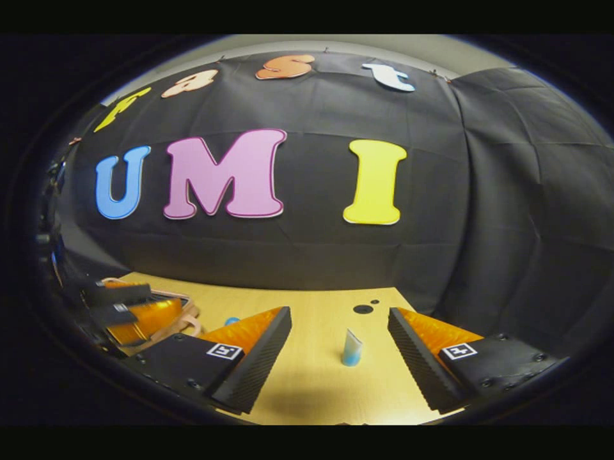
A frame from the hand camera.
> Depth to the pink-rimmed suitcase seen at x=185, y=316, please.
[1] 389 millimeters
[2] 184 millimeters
[1] 389 millimeters
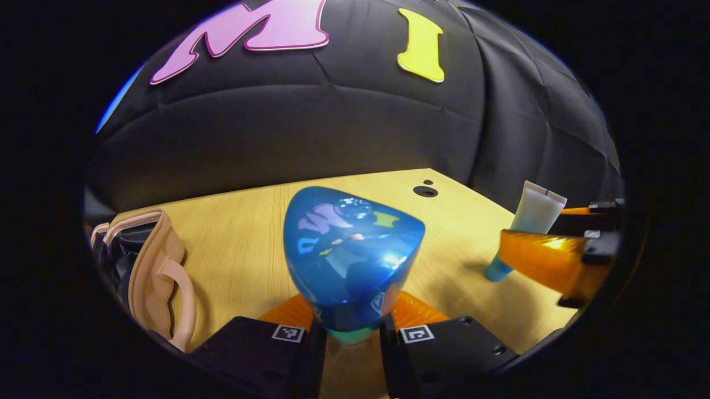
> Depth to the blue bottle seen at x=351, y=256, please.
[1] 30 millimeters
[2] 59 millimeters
[2] 59 millimeters
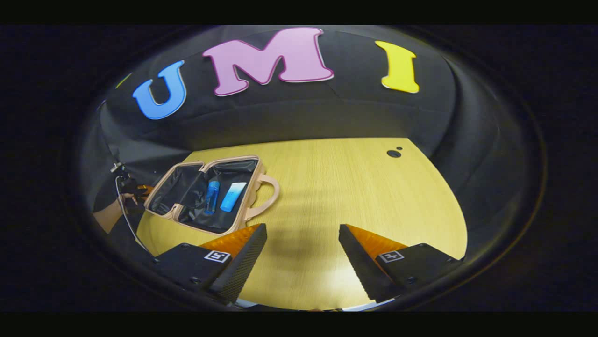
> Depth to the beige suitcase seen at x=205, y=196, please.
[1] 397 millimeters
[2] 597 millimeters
[1] 397 millimeters
